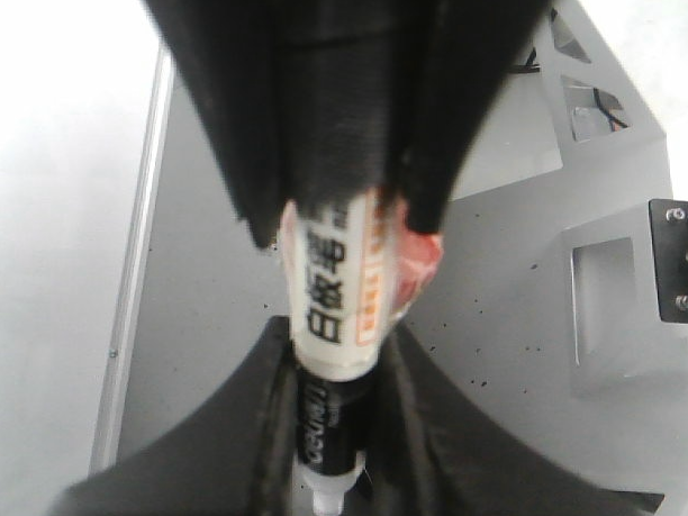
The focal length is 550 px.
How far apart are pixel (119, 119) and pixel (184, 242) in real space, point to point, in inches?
27.9
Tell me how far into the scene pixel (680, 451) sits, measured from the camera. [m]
0.397
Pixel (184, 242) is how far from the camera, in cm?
104.3
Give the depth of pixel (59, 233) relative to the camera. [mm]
313
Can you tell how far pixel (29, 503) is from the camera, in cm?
29.7
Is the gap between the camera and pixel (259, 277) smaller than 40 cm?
no
